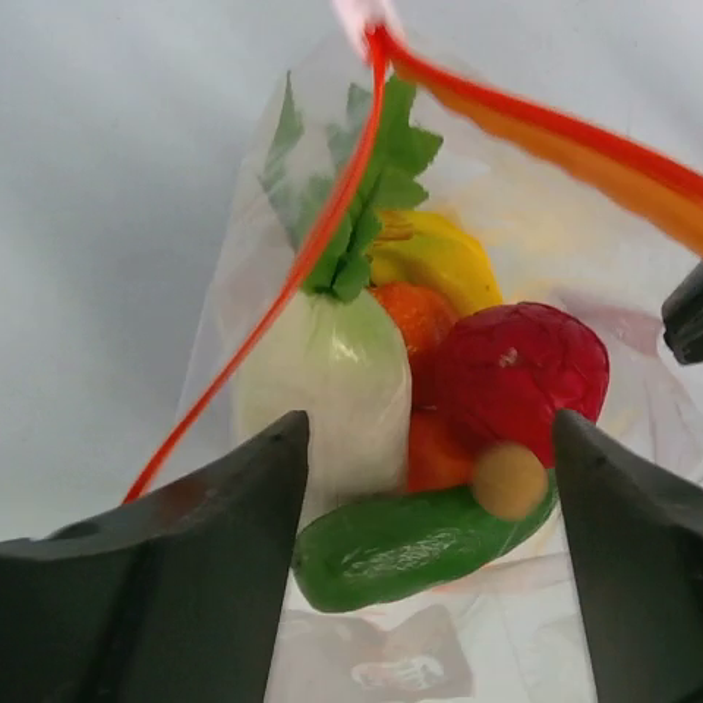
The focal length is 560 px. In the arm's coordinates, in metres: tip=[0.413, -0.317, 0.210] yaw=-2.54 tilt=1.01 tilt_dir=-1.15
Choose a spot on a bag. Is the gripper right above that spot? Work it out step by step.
Bag: pixel (527, 204)
Spot straight below the gripper: (350, 411)
Gap right in the image ≈ 0.112 m
Gap up in the image ≈ 0.130 m
Image right, in the arm's axes = (cos(yaw), sin(yaw)) = (cos(-2.54), sin(-2.54)) = (-0.824, -0.566)
Image up, in the arm's axes = (-sin(yaw), cos(yaw)) = (0.566, -0.824)
Move = gap right · image right + gap up · image up = 0.112 · (-0.824, -0.566) + 0.130 · (0.566, -0.824) = (-0.019, -0.171) m
Goal = tip + move = (0.413, -0.317) + (-0.019, -0.171) = (0.394, -0.488) m
Distance to move = √((-0.019)² + (-0.171)²) = 0.172 m
Lined up (within 0.02 m)? 0.172 ≥ 0.02, so no
